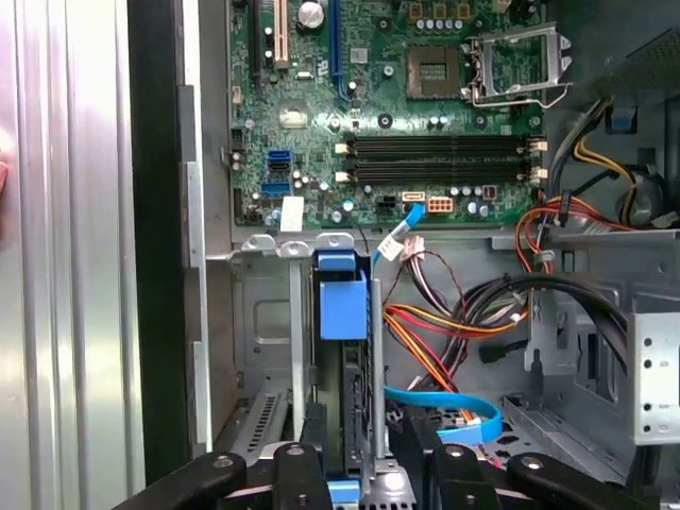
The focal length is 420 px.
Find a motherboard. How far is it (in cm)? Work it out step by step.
Location: (357, 117)
Endpoints: (230, 114), (541, 114)
Apparent size = 541 - 230 = 311 px
True size: about 24.3 cm
Depth = focal length * true size / apparent size = 420 * 24.3 / 311 = 32.8 cm
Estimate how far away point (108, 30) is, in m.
0.338
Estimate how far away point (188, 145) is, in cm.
17.4
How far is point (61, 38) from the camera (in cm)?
33.7
